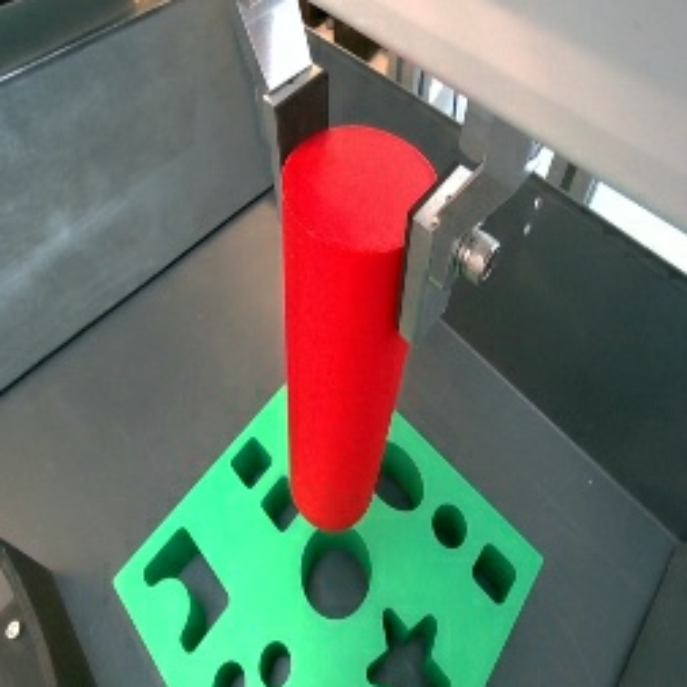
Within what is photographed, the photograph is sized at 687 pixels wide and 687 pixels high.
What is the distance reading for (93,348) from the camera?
455mm

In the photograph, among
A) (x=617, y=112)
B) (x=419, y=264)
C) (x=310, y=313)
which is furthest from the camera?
(x=310, y=313)

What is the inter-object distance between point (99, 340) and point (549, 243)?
45.7cm

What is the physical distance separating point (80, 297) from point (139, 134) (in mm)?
155

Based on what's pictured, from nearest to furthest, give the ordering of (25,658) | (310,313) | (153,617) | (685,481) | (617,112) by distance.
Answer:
1. (617,112)
2. (310,313)
3. (153,617)
4. (25,658)
5. (685,481)

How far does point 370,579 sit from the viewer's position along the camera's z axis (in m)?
0.32

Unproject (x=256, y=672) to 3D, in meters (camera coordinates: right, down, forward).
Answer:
(-0.058, 0.164, 0.278)

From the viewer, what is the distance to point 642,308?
0.32 metres

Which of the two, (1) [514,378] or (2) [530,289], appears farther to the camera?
(1) [514,378]

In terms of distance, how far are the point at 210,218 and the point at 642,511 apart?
1.693 ft

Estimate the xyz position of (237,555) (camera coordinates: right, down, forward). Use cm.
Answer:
(-7.9, 11.9, 31.3)

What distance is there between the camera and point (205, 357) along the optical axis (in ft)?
1.48

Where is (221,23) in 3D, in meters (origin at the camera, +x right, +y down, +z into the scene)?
(-0.146, -0.287, 0.499)

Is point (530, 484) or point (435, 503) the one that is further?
point (530, 484)

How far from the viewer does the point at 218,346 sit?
0.46 meters

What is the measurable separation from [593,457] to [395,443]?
0.20 m

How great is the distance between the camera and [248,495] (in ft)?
1.10

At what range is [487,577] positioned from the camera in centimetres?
34.4

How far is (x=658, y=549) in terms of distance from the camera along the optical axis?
1.202ft

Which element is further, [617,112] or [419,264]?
[419,264]

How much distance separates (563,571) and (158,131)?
1.769 ft

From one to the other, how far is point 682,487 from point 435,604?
22.4 cm

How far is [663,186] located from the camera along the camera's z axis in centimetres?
6.2
